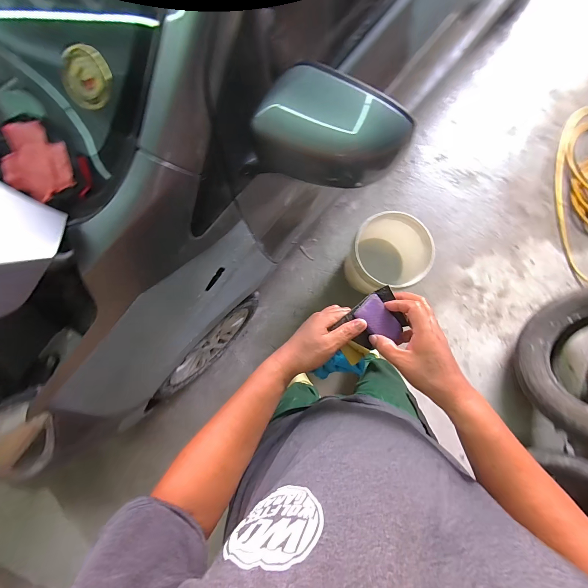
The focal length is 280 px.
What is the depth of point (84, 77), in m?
0.396
